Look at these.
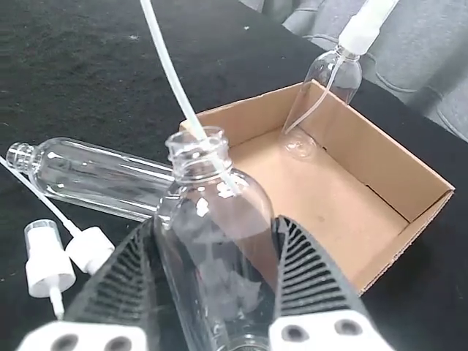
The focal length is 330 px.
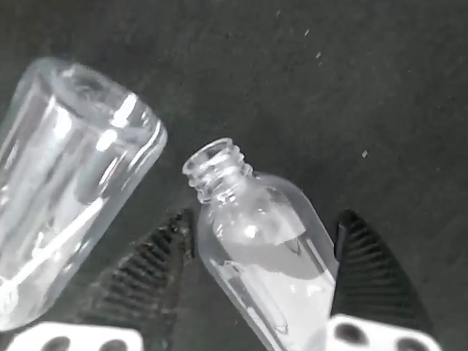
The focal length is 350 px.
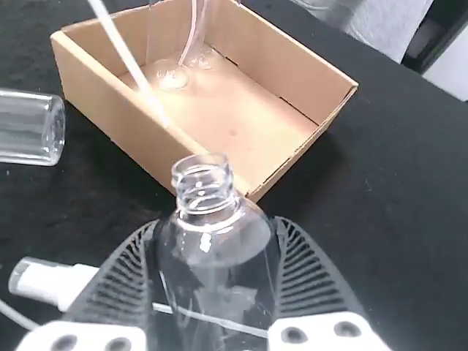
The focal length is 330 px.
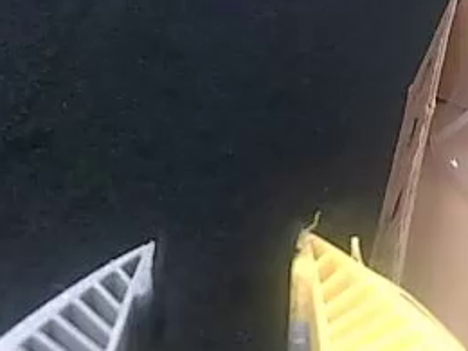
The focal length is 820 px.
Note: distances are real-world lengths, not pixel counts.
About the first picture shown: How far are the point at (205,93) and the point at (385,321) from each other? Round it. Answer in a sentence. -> My estimate is 27 cm.
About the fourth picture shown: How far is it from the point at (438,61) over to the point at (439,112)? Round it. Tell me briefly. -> approx 4 cm
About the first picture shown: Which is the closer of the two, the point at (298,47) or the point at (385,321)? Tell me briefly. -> Going with the point at (385,321).
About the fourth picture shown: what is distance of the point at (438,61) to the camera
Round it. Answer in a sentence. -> I'd estimate 26 cm.
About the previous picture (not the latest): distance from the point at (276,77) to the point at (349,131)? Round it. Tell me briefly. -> Estimated: 8 cm.
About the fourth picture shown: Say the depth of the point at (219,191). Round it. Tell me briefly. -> Maybe 28 cm.
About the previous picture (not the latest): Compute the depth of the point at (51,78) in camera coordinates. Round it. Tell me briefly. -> 25 cm.
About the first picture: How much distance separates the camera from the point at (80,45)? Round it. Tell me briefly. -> Maybe 37 cm.
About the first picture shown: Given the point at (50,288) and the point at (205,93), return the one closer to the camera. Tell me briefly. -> Should be the point at (50,288).
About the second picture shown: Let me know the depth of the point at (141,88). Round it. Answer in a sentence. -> I'd estimate 12 cm.
